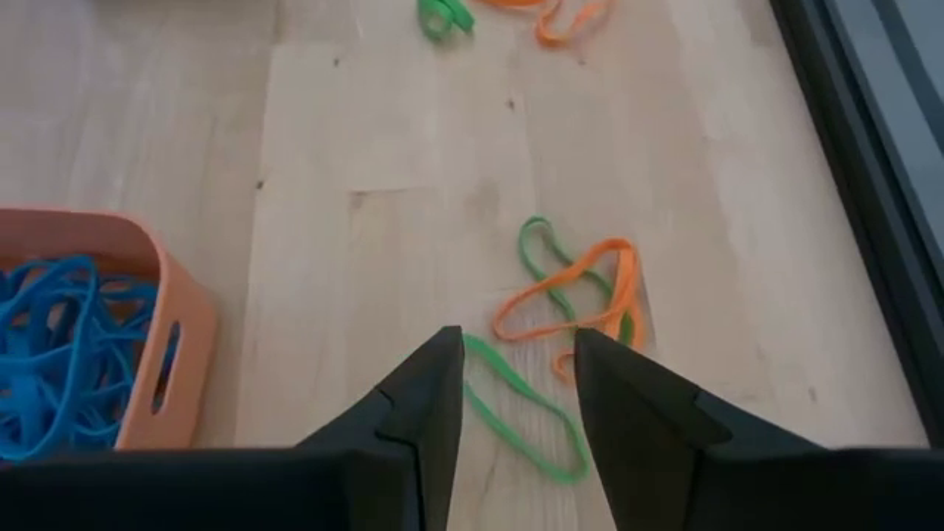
lateral move to align with the orange basket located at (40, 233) (mm; count right as positive) ... -175
the orange basket offset above or below gripper aim (wrist camera) (mm; use signs: + is up) ... 5
the orange basket ahead of fingertips along the gripper's axis (mm) ... 76
